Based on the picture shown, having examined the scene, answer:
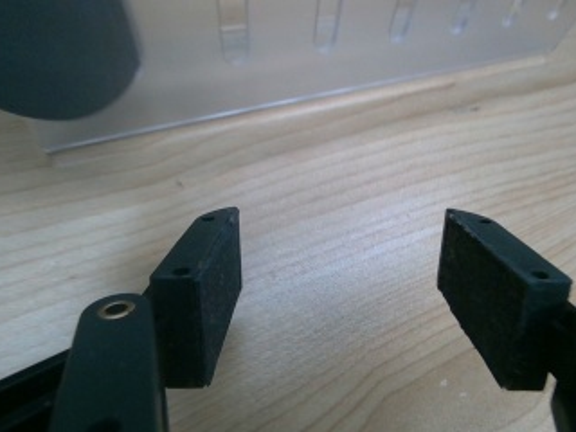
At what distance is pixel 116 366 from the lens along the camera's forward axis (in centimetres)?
5.7

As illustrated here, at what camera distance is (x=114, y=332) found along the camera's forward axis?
0.064m

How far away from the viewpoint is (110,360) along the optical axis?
5.8 centimetres

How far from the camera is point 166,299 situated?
7.5 centimetres

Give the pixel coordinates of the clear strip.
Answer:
(328, 54)

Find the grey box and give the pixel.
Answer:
(22,49)
